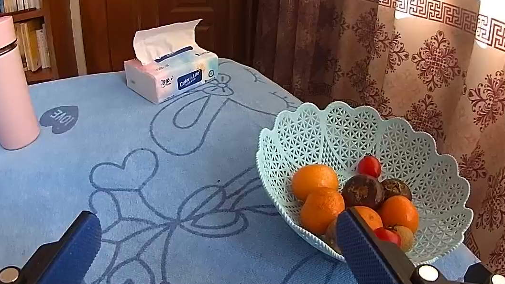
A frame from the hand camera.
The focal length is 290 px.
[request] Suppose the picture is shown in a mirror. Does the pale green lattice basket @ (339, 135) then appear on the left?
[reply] yes
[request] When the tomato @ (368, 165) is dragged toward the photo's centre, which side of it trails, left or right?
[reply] right
